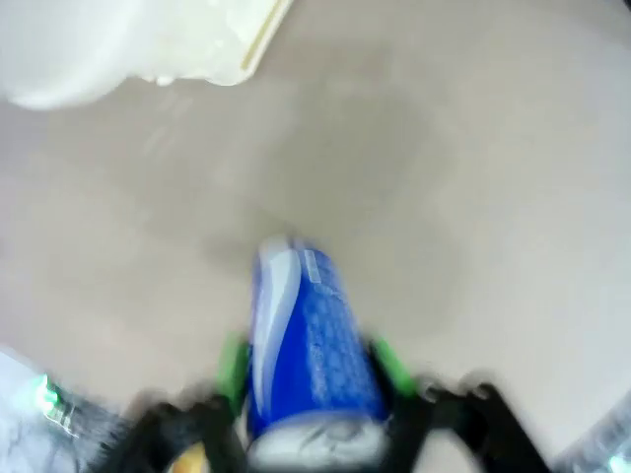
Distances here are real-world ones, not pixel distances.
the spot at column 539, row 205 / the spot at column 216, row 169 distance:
0.239 m.
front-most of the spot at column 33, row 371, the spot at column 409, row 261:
The spot at column 409, row 261.
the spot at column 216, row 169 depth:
0.211 m.
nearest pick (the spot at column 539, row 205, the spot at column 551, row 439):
The spot at column 539, row 205.
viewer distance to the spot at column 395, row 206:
0.232 m.
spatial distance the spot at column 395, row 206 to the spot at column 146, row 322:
0.211 m.
